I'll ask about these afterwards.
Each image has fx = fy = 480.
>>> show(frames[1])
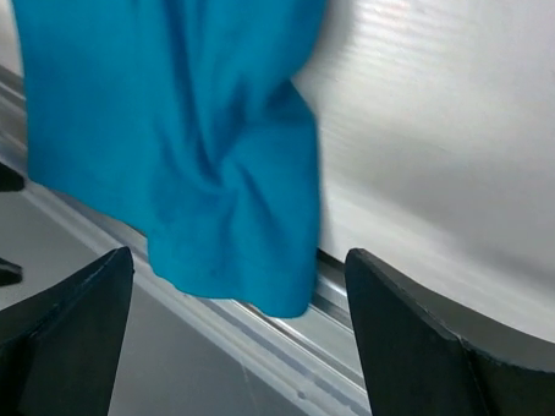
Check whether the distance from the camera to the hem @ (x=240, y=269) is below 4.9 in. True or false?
false
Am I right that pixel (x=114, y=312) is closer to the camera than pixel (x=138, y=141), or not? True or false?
true
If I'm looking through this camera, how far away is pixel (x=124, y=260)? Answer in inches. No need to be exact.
I'd say 5 in.
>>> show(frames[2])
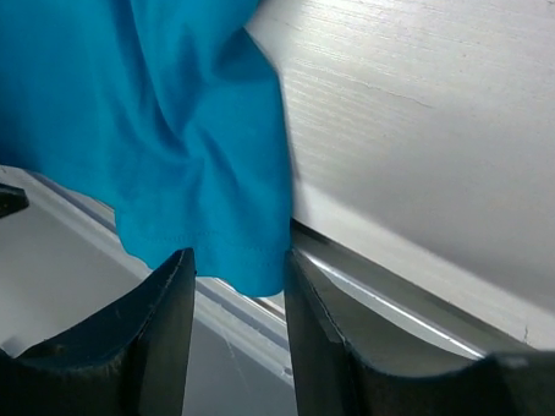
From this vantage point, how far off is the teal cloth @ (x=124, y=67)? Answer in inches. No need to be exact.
I'd say 7 in.
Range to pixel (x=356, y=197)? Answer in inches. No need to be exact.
That's 7 in.
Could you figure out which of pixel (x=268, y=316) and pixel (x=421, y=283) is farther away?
Pixel (x=268, y=316) is the more distant one.
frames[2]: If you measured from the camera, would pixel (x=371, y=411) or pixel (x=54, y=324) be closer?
Pixel (x=371, y=411) is in front.
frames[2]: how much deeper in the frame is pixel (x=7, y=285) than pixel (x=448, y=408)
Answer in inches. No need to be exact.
Looks like 18 in.
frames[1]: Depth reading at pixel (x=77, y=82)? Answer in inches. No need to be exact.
The camera is 10 in from pixel (x=77, y=82).
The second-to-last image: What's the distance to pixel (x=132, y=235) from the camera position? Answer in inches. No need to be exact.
I'd say 11 in.
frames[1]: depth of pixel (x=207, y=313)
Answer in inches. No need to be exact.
Around 11 in.
